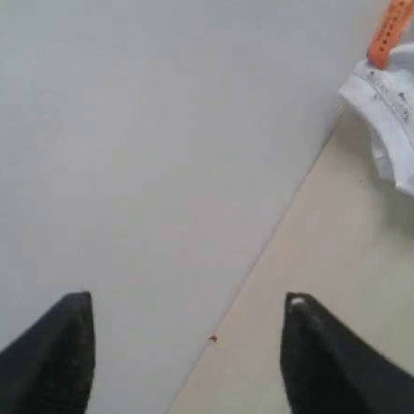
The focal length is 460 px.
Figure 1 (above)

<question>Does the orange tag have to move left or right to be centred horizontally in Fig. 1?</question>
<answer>left</answer>
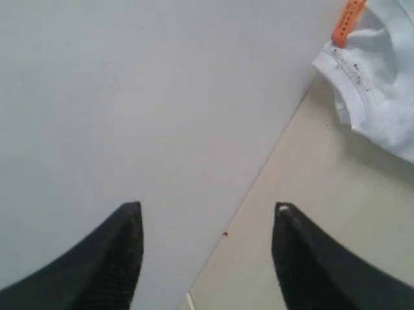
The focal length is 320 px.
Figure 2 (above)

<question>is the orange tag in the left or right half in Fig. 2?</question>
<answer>right</answer>
